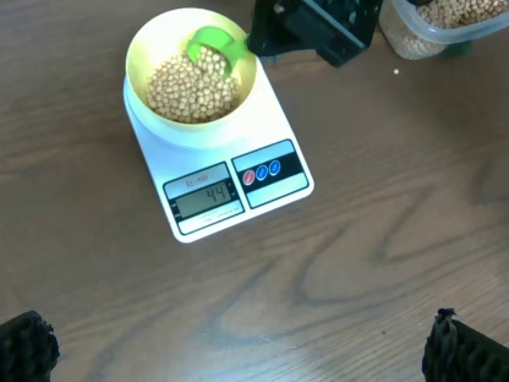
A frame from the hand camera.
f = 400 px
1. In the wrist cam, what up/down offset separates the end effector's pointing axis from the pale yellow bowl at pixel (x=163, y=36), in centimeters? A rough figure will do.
up by 5 cm
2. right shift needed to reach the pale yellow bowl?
no
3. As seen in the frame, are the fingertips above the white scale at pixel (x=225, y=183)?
no
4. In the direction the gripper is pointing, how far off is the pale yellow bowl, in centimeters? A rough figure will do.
about 34 cm
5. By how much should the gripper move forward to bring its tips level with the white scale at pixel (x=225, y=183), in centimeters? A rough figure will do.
about 29 cm
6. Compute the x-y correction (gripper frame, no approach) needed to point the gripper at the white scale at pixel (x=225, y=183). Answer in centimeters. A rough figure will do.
left by 2 cm and down by 9 cm
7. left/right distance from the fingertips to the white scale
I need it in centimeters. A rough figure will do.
left by 2 cm
